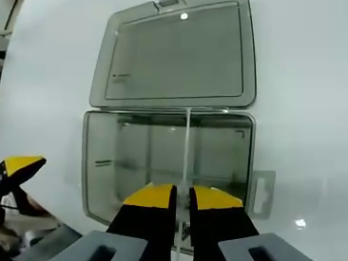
Operator: Say which is more distant from the camera: the open plastic box at <104, 172> or the white desk at <335, 54>.
Robot: the open plastic box
Operator: Give the depth of the surface at <220, 120> relative to the camera. Report lengths in millimeters.
Robot: 180 mm
Operator: Checking: how far is the surface at <223, 17> from my camera right now (millimeters)?
Robot: 158 mm
